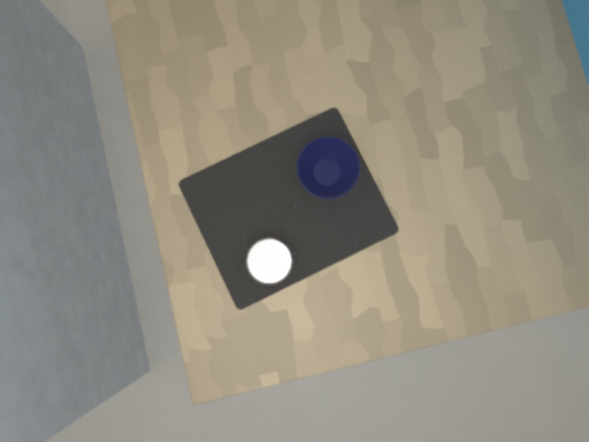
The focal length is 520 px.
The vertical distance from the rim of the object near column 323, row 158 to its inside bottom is 0.04 m.
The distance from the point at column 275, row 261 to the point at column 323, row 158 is 0.22 m.
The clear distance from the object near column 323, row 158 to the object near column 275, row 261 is 0.10 m.
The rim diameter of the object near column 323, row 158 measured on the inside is 0.11 m.
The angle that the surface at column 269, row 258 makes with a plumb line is 90°.
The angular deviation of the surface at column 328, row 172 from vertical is 90°.
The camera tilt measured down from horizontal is 84°.
